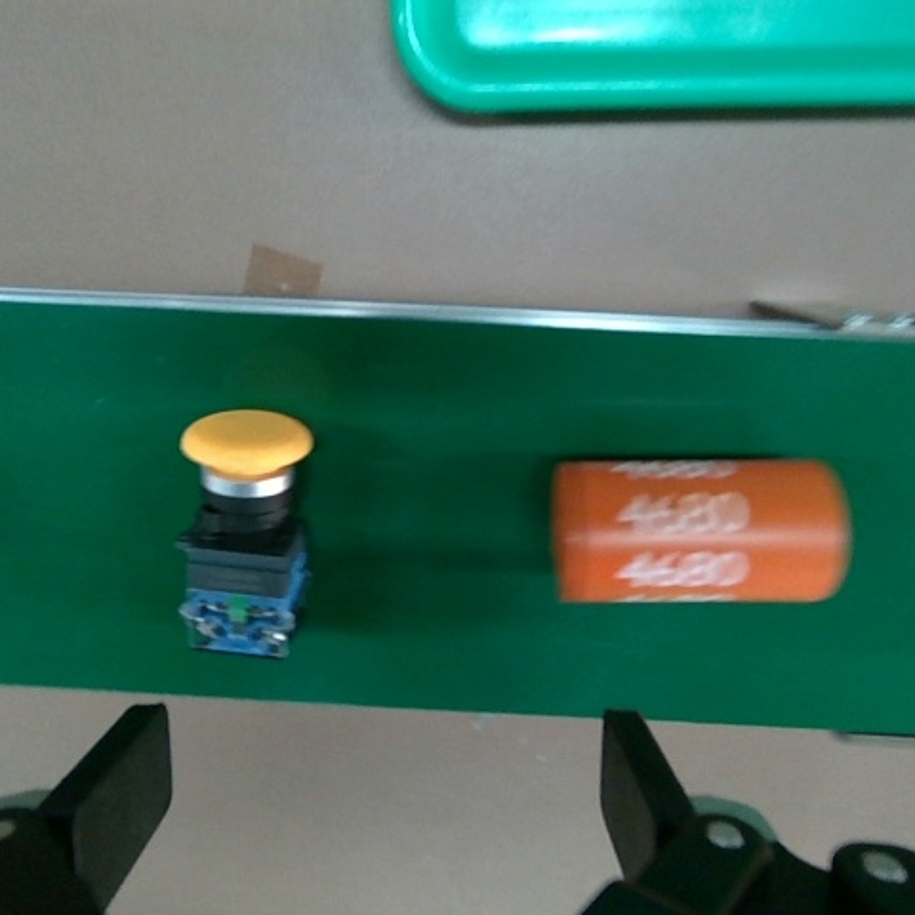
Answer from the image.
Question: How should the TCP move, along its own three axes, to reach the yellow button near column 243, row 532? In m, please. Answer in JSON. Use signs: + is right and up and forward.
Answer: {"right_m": -0.051, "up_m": 0.029, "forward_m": 0.072}

